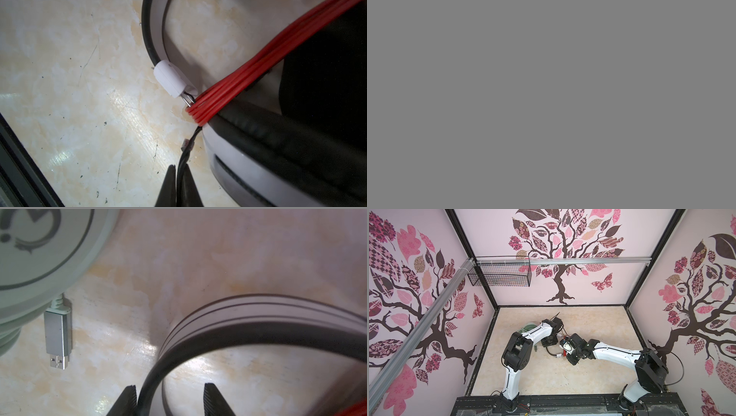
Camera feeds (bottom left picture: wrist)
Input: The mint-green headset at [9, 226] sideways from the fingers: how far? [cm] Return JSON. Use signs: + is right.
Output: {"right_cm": -4.4}
